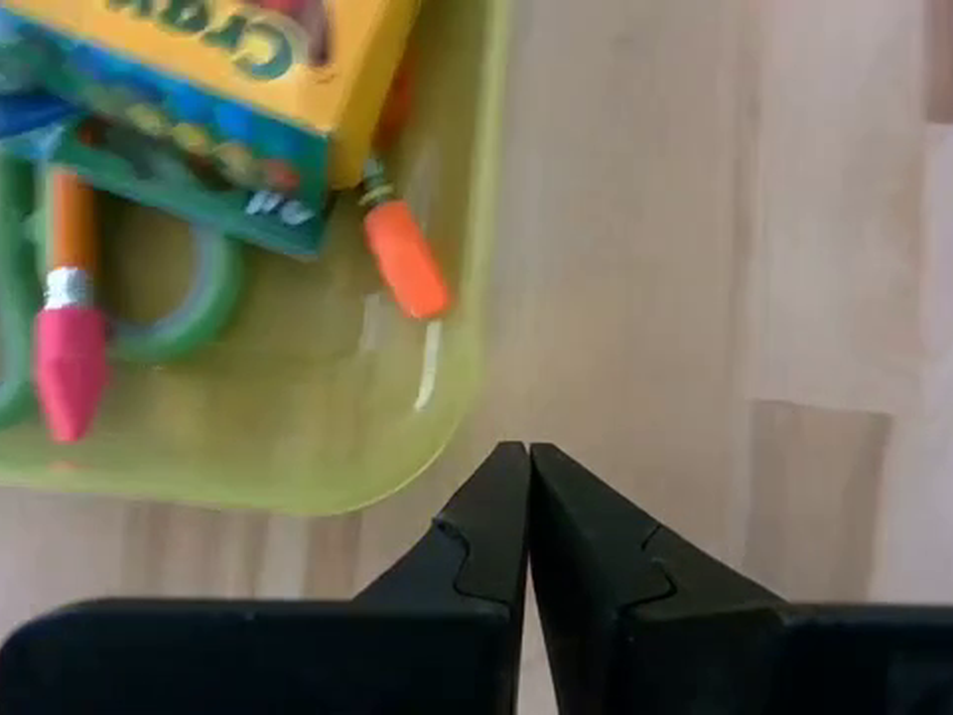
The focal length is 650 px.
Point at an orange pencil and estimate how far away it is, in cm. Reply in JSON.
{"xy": [70, 366], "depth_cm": 12.1}
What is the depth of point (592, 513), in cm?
7.7
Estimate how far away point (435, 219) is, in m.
0.144
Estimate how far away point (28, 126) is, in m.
0.123
